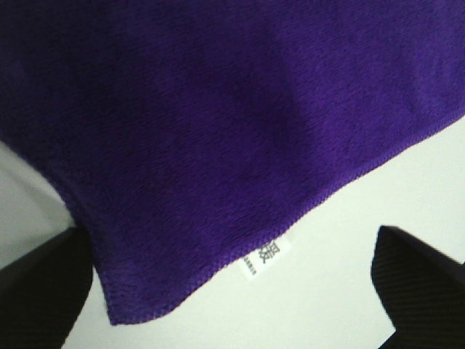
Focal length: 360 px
To land the fingertips on the label, translate the gripper 1 in right, 1 in down and 1 in forward.
